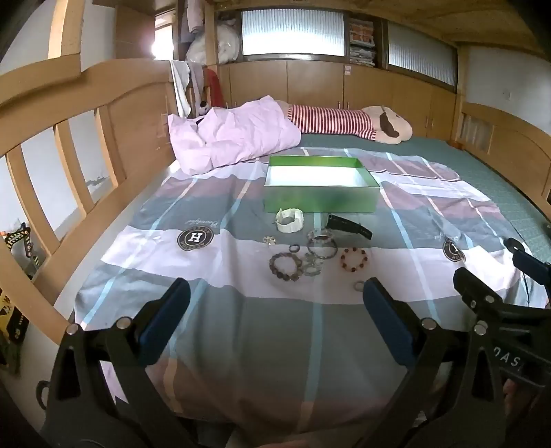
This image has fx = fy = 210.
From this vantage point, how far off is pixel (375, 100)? 118.9 cm
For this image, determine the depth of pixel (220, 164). 71.7 cm
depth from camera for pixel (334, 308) 28.9 cm
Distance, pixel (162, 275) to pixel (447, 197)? 84.0 cm
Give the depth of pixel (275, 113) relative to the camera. 85.6 cm
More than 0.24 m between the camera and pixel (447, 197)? yes
